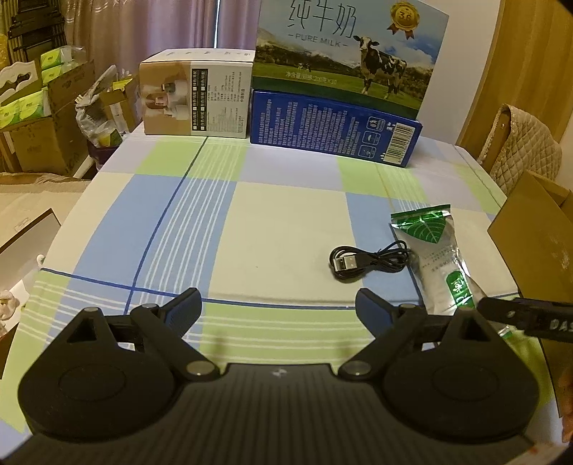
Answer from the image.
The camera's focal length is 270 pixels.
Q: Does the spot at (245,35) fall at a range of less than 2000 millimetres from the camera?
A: Yes.
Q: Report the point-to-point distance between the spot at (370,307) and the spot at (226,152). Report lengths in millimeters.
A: 338 millimetres.
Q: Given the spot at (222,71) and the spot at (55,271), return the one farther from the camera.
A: The spot at (222,71).
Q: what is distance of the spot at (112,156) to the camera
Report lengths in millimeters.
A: 352 millimetres.
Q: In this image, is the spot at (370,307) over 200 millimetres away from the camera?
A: No.
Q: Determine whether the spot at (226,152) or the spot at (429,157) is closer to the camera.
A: The spot at (226,152).
